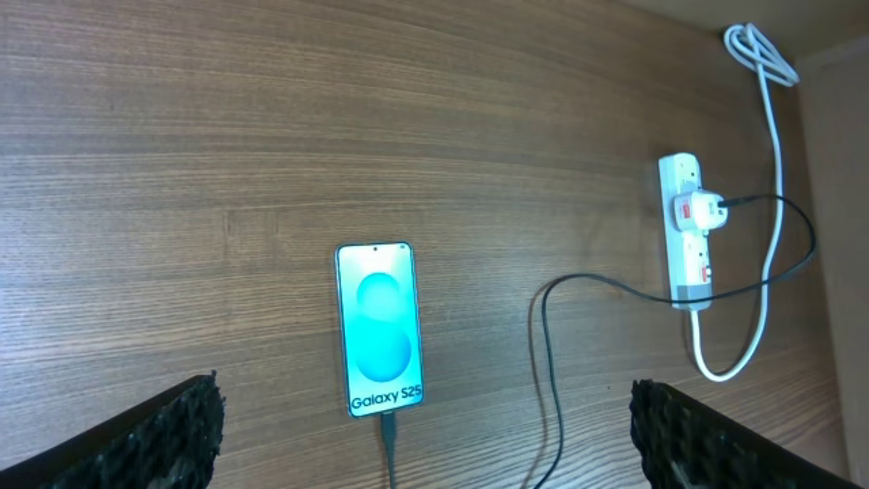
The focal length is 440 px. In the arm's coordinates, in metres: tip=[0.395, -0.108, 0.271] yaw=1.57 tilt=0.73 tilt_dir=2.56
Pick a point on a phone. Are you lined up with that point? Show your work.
Phone: at (375, 273)
Spot straight below the gripper: (274, 331)
Gap right in the picture ≈ 0.080 m
Gap up in the picture ≈ 0.050 m
Picture right, in the arm's axes = (cos(yaw), sin(yaw)) = (cos(1.57), sin(1.57)) = (0.001, 1.000)
Picture up, in the arm's axes = (-sin(yaw), cos(yaw)) = (-1.000, 0.001)
Move = gap right × picture right + gap up × picture up = 0.080 × (0.001, 1.000) + 0.050 × (-1.000, 0.001) = (-0.050, 0.080) m
Target = tip + move = (0.395, -0.108) + (-0.050, 0.080) = (0.345, -0.028) m
Distance to move = √((-0.050)² + 0.080²) = 0.094 m
Lined up (within 0.02 m)? 0.094 ≥ 0.02, so no
